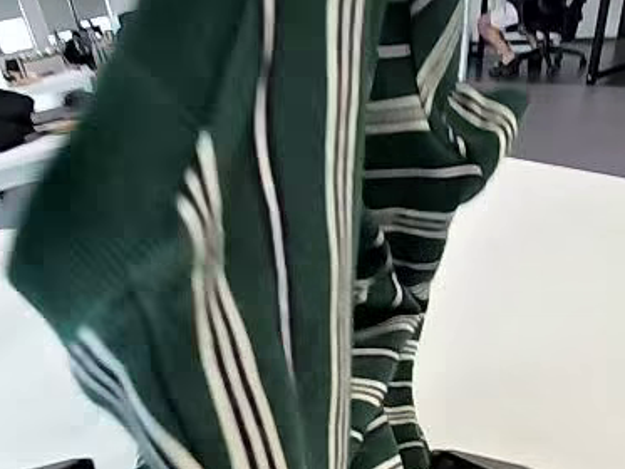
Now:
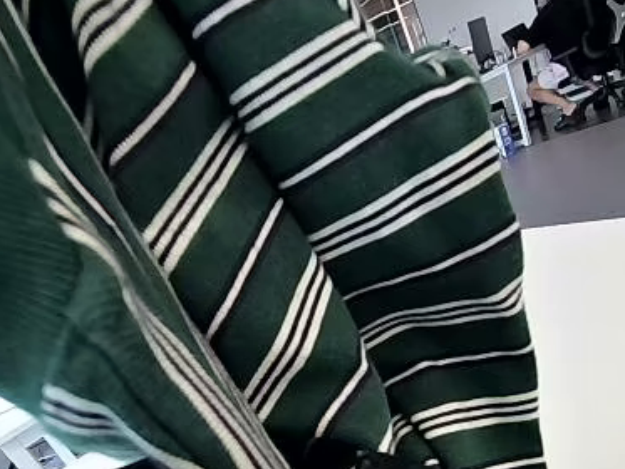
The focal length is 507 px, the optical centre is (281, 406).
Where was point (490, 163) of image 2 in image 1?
moved
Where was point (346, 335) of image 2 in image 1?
moved
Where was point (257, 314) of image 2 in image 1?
moved
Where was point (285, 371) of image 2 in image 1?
moved
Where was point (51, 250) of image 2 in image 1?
on the gripper
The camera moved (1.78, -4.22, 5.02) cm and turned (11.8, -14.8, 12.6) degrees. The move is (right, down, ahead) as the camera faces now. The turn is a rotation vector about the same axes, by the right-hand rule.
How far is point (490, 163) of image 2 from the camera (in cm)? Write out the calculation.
Same point in image 1: it moved, so can't triangulate
Depth ≈ 10.6 cm
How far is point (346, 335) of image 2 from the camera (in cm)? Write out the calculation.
Same point in image 1: it moved, so can't triangulate
Depth ≈ 10.8 cm
